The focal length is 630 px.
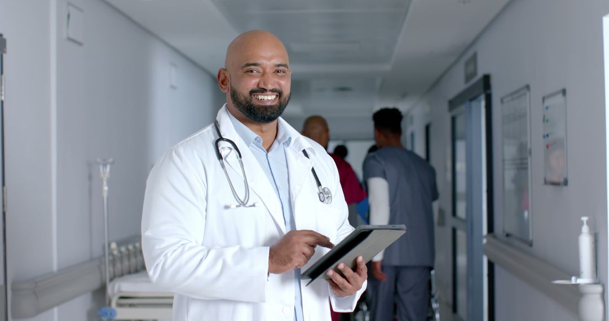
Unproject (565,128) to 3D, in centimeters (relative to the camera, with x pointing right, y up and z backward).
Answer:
(119, 15, -287)

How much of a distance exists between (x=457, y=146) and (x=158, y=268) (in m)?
5.37

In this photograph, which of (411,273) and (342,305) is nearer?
(342,305)

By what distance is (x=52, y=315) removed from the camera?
319 centimetres

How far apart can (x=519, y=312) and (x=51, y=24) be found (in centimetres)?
310

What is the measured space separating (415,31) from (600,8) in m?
2.37

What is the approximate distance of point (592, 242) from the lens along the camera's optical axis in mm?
2490

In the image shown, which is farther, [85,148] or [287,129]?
[85,148]

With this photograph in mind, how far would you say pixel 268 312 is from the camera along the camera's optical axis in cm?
156

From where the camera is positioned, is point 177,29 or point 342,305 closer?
point 342,305

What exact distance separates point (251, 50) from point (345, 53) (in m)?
4.75

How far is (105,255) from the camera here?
11.7 feet

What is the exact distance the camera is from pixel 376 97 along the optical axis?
10297 millimetres

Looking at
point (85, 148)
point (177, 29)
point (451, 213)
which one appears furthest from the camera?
point (451, 213)

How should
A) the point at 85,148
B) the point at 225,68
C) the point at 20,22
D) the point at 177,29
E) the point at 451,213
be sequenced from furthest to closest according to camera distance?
the point at 451,213, the point at 177,29, the point at 85,148, the point at 20,22, the point at 225,68

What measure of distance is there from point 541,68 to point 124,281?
252 cm

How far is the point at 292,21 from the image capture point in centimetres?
491

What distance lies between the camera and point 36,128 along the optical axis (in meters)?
3.01

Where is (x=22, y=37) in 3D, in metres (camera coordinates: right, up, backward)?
(-1.29, 0.56, -2.88)

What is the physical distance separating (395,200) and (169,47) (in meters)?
2.59

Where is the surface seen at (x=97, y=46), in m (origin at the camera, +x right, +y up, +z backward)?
(-1.25, 0.69, -3.79)

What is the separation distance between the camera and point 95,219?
3.78 m

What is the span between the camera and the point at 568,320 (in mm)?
2838
